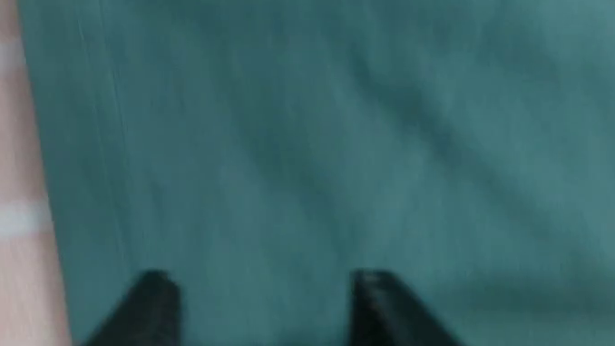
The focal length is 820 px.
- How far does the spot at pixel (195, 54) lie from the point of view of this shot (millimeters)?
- 202 mm or so.
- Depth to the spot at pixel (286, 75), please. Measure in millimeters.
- Depth: 200 mm.
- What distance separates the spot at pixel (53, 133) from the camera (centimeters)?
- Looks like 19.9 cm.
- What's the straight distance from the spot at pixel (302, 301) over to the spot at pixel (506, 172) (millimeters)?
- roughly 57 mm
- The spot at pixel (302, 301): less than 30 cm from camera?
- yes
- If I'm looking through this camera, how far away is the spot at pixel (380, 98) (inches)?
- That's 7.8 in.
